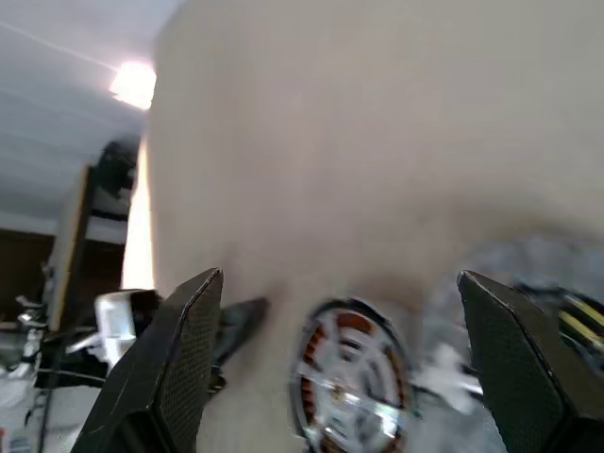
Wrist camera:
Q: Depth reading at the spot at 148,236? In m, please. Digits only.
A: 0.589
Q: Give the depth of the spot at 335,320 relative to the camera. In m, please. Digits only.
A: 0.194
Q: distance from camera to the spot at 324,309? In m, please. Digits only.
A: 0.201
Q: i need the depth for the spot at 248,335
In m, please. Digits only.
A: 0.290
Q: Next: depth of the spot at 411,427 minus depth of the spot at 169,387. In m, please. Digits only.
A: 0.085
